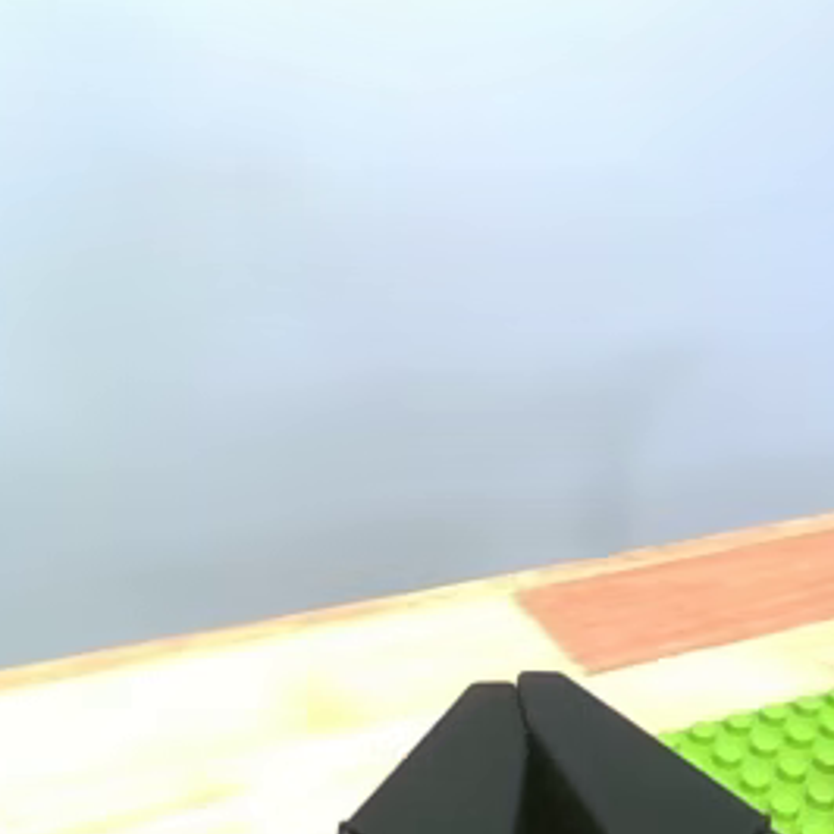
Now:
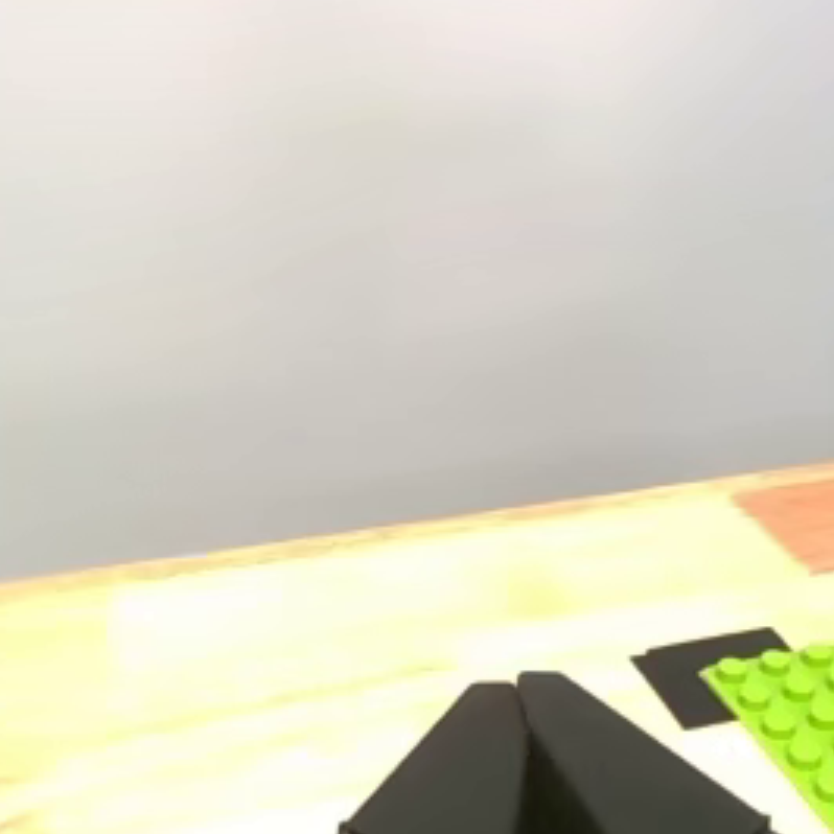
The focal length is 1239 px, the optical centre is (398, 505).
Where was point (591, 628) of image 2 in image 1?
[383, 741]
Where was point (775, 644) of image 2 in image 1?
hidden
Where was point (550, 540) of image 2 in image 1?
[339, 647]
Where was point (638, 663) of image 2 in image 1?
hidden
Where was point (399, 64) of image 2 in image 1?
[189, 145]
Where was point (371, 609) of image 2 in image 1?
[162, 729]
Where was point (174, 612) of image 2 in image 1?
out of view
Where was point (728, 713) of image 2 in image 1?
hidden
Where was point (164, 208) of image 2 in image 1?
out of view
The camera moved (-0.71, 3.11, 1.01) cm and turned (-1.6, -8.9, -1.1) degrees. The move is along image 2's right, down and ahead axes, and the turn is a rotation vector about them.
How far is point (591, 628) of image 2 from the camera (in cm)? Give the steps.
In image 1: (383, 741)
Lens distortion: small
With the camera's turn undone = (383, 741) rotated by (1.6, 8.9, 1.1) degrees = (572, 709)
Disparity in y = 709 - 628 = 81 px
Pixels from centre = 709 - 505 = 204 px
Depth = (focal length * move down - pixels from centre * move ahead) / disparity = (1239 * 3.11 - 204 * 1.01) / 81 = (3853.29 - 206.04) / 81 = 3647.25 / 81 = 45.0 cm
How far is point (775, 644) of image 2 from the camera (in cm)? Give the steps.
In image 1: hidden, so can't triangulate
Depth by eye ≈ 42.9 cm
